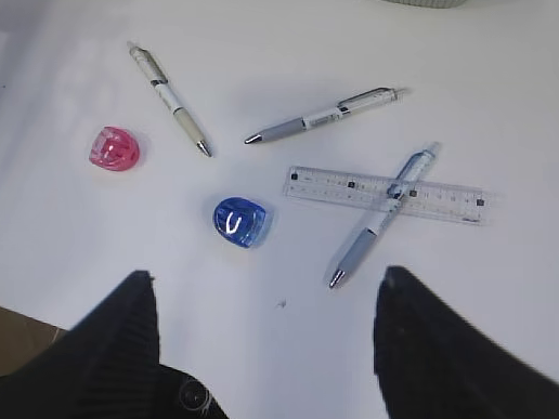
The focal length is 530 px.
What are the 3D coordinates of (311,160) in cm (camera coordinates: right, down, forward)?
(2.8, -4.2, 45.8)

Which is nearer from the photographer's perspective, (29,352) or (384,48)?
(384,48)

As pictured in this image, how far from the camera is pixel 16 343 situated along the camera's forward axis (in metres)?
1.233

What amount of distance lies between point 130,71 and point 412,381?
46.9cm

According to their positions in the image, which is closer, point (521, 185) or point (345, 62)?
point (521, 185)

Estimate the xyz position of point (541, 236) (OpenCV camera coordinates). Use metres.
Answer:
(0.201, 0.020, 0.419)

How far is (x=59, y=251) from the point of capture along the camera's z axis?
18.61 inches

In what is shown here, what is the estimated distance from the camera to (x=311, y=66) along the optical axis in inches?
18.90

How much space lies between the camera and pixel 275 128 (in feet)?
1.512

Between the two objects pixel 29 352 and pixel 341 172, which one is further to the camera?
pixel 29 352

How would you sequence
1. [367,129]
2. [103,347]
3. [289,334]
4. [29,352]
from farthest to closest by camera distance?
[29,352]
[367,129]
[289,334]
[103,347]

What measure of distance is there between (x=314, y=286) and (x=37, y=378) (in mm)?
363

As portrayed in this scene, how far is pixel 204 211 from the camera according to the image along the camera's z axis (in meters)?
0.461

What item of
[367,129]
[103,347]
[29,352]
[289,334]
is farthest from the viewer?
[29,352]

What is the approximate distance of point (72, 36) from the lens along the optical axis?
0.524m

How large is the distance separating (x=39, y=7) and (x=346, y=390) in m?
0.475

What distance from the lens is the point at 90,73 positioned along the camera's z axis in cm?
51.1

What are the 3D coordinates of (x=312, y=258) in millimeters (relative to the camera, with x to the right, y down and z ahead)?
(27, 40, 438)

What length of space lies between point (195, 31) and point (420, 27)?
0.695ft

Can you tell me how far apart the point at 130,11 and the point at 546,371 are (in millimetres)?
481

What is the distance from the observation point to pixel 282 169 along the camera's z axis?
46.0cm

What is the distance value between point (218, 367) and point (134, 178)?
0.180 m

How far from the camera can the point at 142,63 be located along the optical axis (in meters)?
0.496
